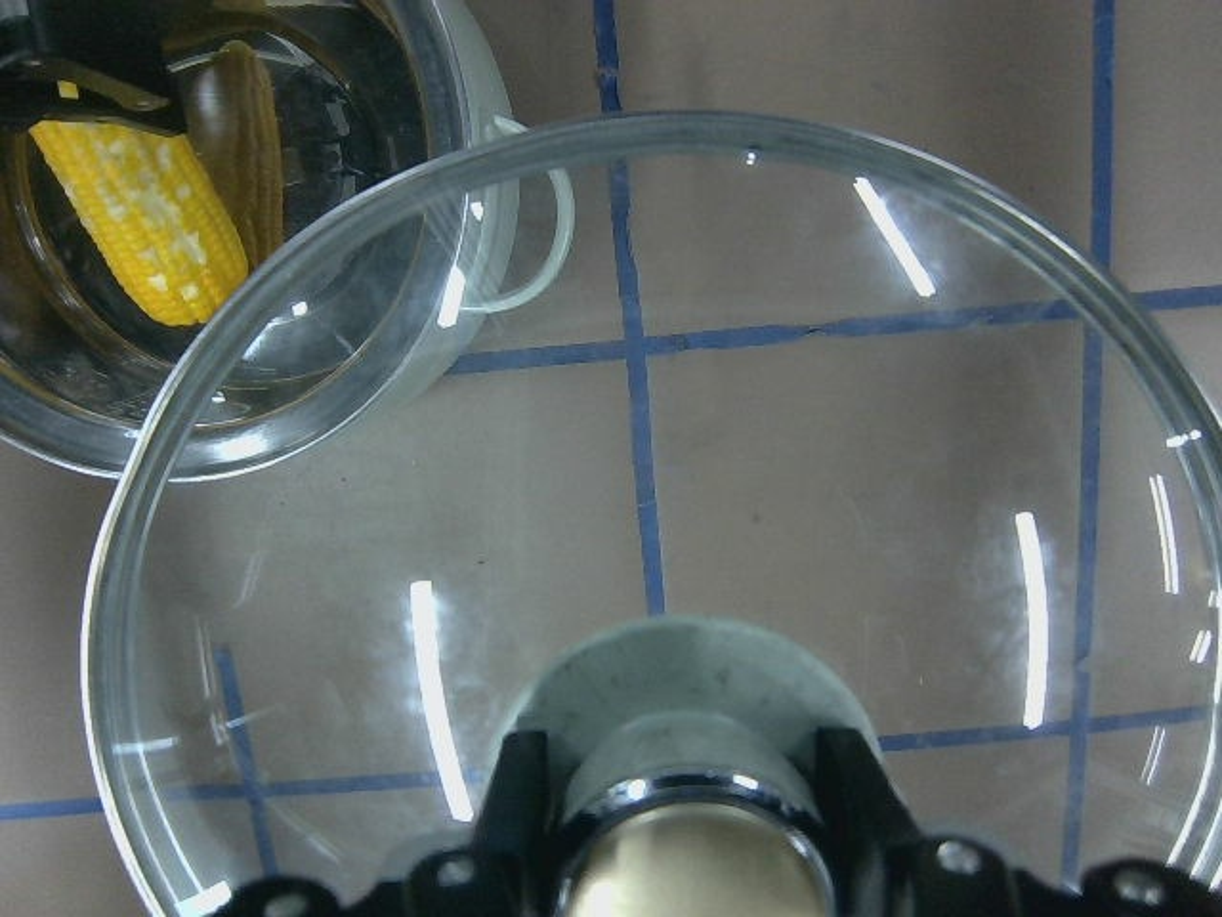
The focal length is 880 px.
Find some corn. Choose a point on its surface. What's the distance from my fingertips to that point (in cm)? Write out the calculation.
Where the fingertips would meet: pixel (682, 784), depth ≈ 16.0 cm
Corn: pixel (138, 186), depth ≈ 34.7 cm
Forward = object depth − fingertip depth = 34.7 − 16.0 = 18.7 cm
Right of the fingertips ≈ -20.2 cm
Down from the fingertips ≈ -16.5 cm
Straight-line distance = √(forward² + right² + down²) = √(18.7² + (-20.2)² + (-16.5)²) = 32.1 cm
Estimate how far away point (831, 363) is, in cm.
45.4
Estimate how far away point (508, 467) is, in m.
0.47
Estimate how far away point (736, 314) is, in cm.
44.9
